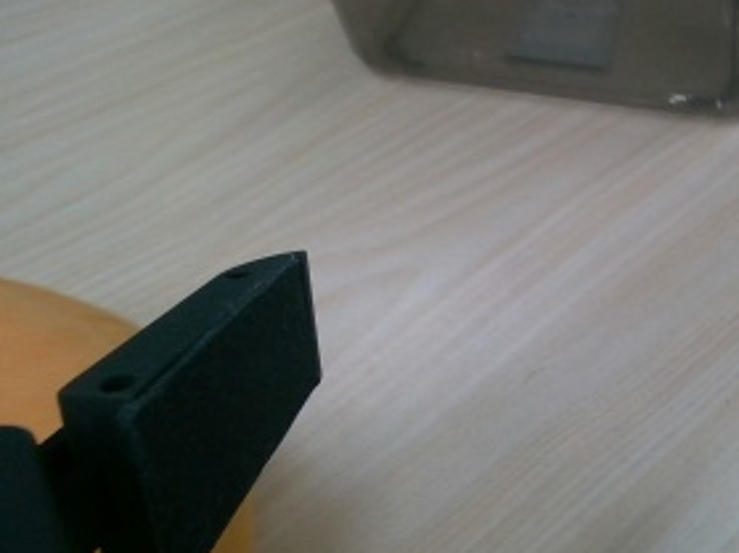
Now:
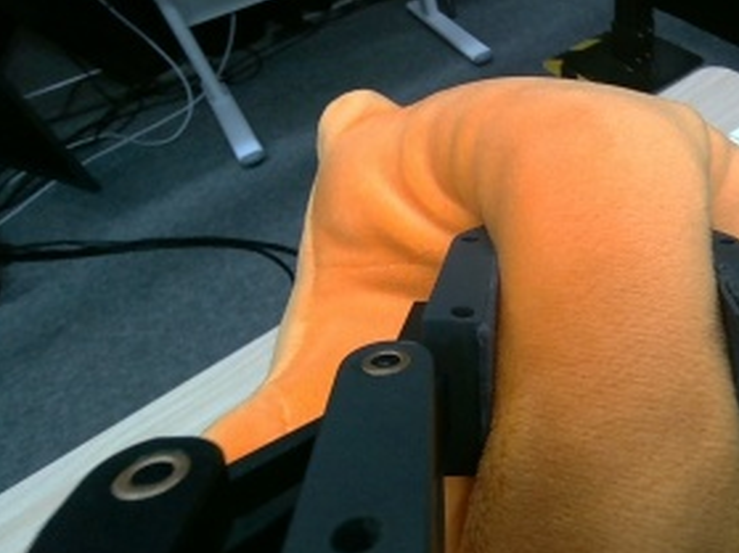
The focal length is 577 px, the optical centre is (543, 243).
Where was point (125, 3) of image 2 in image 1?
out of view
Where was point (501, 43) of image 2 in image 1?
out of view
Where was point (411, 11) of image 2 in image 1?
out of view
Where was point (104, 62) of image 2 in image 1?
out of view
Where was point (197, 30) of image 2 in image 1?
out of view
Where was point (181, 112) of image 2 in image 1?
out of view
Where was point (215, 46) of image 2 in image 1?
out of view
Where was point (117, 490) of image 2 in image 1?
on the gripper
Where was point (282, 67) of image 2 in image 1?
out of view
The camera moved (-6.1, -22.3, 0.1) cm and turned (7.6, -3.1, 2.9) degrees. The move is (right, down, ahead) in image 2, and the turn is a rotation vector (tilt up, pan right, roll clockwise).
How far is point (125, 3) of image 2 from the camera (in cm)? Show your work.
In image 1: out of view, so can't triangulate
Estimated depth: about 165.6 cm
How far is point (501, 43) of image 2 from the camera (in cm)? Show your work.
In image 1: out of view, so can't triangulate
Estimated depth: about 194.5 cm
